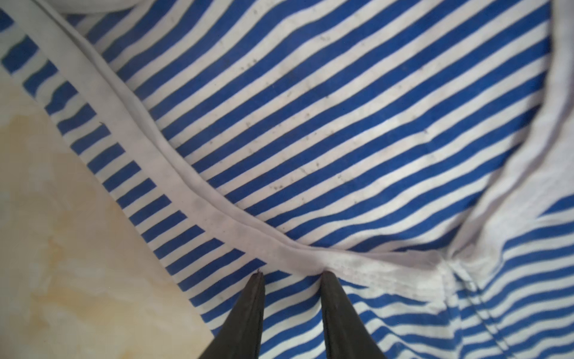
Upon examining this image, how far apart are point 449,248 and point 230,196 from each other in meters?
0.099

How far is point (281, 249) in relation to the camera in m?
0.092

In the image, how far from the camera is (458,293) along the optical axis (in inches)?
3.56

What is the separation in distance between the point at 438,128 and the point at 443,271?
0.057 meters

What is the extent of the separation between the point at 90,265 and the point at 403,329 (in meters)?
0.171

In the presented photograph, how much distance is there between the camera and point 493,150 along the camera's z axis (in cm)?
7.8

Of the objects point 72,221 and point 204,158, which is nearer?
point 204,158

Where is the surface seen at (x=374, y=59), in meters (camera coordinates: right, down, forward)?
(0.032, -0.039, 0.074)

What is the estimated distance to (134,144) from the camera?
88mm

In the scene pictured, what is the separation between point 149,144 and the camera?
0.088 meters

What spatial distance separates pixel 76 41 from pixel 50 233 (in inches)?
3.97

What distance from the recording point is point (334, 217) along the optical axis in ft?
0.294

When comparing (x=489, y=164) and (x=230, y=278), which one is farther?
(x=230, y=278)

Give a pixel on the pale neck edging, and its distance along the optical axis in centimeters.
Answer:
(186, 192), 9.2 centimeters

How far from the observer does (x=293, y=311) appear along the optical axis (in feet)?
0.327

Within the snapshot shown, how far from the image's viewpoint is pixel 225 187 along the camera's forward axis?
91 mm

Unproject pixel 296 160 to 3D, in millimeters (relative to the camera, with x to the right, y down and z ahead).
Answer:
(4, -6, 85)
